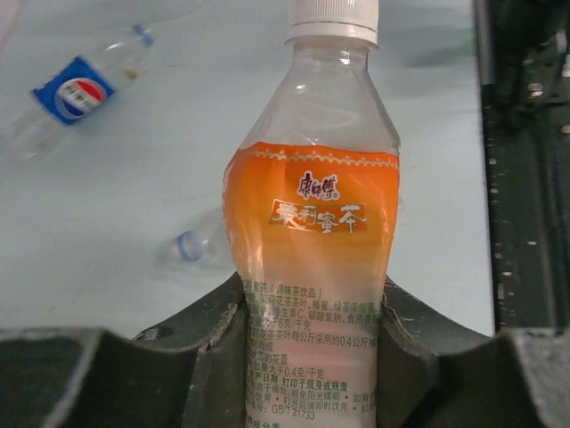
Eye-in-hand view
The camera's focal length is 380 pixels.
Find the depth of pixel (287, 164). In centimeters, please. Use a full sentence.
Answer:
From the viewpoint of this photo, pixel (287, 164) is 9.6 centimeters away.
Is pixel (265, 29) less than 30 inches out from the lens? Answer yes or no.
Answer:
yes
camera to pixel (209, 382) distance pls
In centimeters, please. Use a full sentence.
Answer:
Pixel (209, 382) sits 6.5 centimeters from the camera.
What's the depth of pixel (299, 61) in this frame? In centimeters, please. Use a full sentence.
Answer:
The estimated depth of pixel (299, 61) from the camera is 11.9 centimeters.
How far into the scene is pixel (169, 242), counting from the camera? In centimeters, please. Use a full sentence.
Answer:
Looking through the camera, pixel (169, 242) is about 43.5 centimeters away.
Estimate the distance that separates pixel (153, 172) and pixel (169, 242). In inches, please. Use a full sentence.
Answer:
Between pixel (153, 172) and pixel (169, 242), the distance is 3.8 inches.
